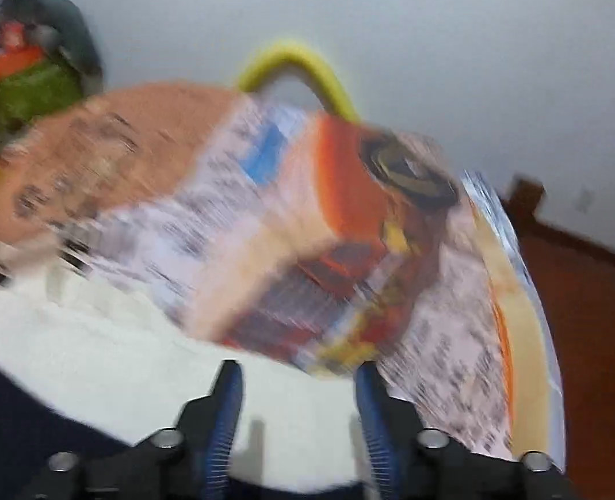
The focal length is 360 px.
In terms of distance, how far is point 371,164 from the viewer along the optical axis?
44.7cm

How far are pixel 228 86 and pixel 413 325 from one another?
4.086 ft

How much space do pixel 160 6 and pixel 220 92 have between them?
2.903 ft

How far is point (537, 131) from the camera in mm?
1063

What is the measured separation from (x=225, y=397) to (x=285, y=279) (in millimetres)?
153

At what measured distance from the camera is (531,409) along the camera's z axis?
0.241 metres

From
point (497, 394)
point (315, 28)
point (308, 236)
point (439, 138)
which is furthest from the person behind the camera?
point (439, 138)

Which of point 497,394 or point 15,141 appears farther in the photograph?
point 15,141

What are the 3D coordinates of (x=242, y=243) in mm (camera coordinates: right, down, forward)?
(-49, -6, 267)

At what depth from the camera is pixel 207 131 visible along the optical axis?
1.595 ft

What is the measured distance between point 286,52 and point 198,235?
1057 mm

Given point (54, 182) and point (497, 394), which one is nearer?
point (497, 394)

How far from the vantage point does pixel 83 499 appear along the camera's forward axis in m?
0.050

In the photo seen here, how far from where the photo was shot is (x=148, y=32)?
1.109 meters

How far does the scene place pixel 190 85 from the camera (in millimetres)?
605

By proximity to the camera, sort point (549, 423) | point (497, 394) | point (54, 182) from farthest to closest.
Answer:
1. point (54, 182)
2. point (549, 423)
3. point (497, 394)

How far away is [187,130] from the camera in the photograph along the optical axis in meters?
0.486

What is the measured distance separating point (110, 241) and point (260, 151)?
249 millimetres

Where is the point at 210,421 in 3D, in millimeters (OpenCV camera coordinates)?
(-25, 44, 81)

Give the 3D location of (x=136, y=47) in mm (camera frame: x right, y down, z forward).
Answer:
(-678, -843, 1154)

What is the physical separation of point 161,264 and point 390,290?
7.43 inches

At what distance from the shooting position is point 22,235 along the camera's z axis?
37.1 cm

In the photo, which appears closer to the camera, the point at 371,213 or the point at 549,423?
the point at 549,423
